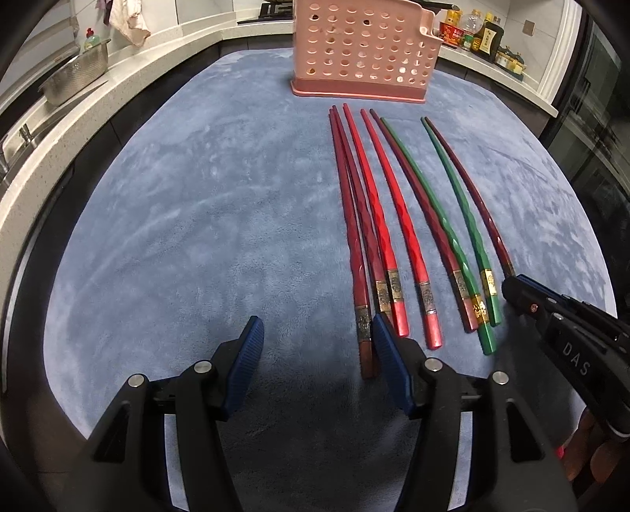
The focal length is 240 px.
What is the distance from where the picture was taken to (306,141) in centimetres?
20.0

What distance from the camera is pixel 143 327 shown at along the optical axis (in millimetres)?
116

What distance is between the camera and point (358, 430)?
9.8 cm

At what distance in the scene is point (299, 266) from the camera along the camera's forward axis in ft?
0.46

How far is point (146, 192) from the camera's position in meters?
0.17

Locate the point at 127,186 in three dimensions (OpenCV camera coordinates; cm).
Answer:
(-17.9, -6.5, 17.2)

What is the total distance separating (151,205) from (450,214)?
9.39 inches

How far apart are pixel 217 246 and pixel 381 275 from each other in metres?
0.10

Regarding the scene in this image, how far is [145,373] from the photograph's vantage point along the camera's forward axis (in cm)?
10.3

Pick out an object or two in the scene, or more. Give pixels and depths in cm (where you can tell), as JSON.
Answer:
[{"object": "pink perforated utensil holder", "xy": [362, 51], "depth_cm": 20.0}, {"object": "blue-grey cloth", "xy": [196, 196], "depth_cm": 16.4}, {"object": "steel colander", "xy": [75, 77]}]

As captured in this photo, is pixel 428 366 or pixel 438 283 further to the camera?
pixel 438 283

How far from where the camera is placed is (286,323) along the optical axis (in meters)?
0.12

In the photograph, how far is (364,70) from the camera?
0.726 feet

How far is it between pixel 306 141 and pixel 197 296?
0.512ft

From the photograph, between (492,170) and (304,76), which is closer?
(492,170)

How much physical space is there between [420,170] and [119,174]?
11.66 inches

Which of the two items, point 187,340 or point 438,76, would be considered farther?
point 438,76

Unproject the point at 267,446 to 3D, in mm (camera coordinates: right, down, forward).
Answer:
(-24, 95, 92)
